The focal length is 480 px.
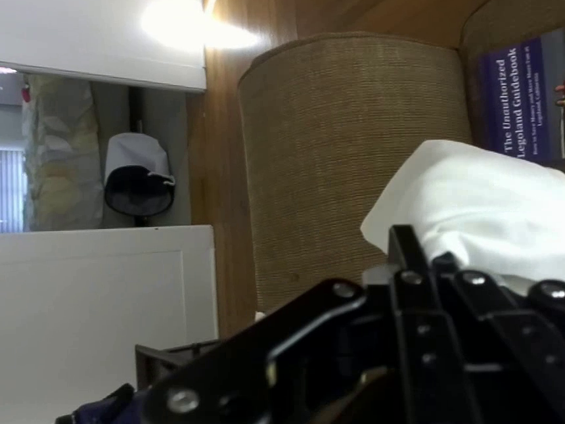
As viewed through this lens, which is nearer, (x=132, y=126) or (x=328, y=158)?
(x=328, y=158)

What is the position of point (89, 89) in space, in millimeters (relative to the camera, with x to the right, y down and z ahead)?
(-1323, -848, 3441)

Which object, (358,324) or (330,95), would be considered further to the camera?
(330,95)

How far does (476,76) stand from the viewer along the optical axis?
662mm

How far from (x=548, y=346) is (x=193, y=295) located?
8.687ft

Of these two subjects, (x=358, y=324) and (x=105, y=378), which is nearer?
(x=358, y=324)

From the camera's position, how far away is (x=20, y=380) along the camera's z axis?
2134 mm

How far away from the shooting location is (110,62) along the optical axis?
8.138 feet

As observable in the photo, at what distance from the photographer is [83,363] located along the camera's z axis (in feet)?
7.504

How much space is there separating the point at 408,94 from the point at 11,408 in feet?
7.153

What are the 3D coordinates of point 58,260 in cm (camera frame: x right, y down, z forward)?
(-99.8, 21.7, 226.0)

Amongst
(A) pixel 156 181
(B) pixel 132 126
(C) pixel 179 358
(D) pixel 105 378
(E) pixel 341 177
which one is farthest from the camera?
(B) pixel 132 126

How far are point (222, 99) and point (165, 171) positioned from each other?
0.847 m

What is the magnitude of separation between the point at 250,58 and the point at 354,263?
1878 mm

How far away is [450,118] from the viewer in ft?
2.135

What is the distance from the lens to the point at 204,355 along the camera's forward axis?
9.9cm

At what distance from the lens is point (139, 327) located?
245.6 cm

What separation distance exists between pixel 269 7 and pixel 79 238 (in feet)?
4.463

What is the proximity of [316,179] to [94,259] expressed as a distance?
6.481ft

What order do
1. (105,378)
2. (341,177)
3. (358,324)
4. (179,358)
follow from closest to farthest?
(358,324)
(341,177)
(179,358)
(105,378)

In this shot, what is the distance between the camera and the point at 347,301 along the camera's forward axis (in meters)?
0.116

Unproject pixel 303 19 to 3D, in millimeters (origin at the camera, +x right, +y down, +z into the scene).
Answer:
(84, -763, 1900)

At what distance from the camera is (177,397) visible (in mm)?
88
